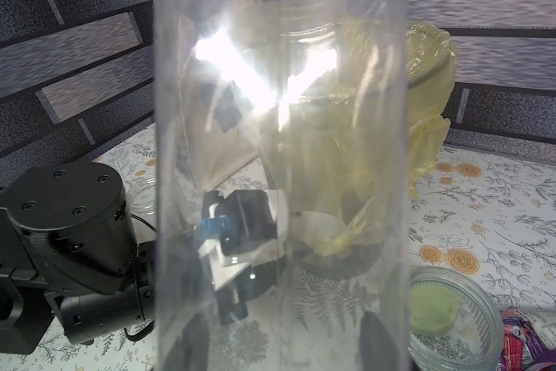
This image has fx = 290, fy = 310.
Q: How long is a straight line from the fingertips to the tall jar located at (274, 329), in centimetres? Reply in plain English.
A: Measured at the fingertips, my distance to the tall jar located at (274, 329) is 5.0 centimetres.
